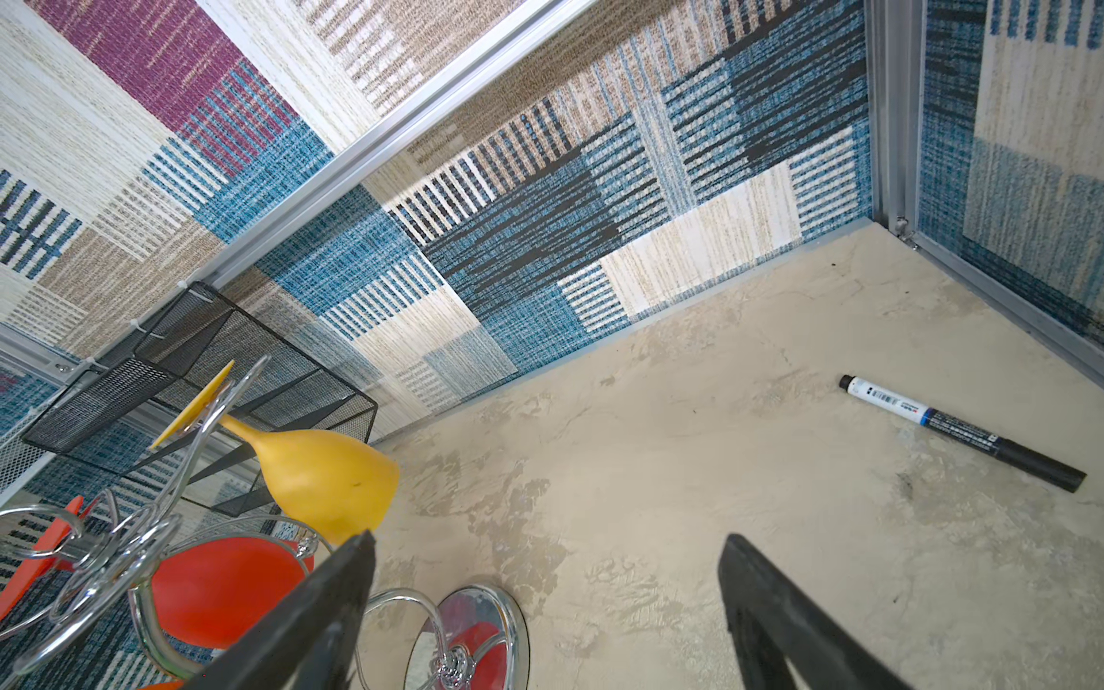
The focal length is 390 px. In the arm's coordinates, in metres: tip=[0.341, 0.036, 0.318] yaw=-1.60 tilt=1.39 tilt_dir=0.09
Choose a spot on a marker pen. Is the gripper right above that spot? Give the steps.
Marker pen: at (962, 432)
Spot straight below the gripper: below the picture
Error right in the picture ≈ 0.204 m
Error up in the picture ≈ 0.155 m
Picture right, in the arm's axes = (cos(yaw), sin(yaw)) = (cos(-1.60), sin(-1.60)) = (-0.029, -1.000)
Picture up, in the arm's axes = (-sin(yaw), cos(yaw)) = (1.000, -0.029)
Move = error right × picture right + error up × picture up = 0.204 × (-0.029, -1.000) + 0.155 × (1.000, -0.029) = (0.149, -0.208) m
Goal = tip + move = (0.341, 0.036) + (0.149, -0.208) = (0.490, -0.172) m
Distance to move = √(0.149² + (-0.208)²) = 0.256 m
Lined up (within 0.02 m)? 0.256 ≥ 0.02, so no
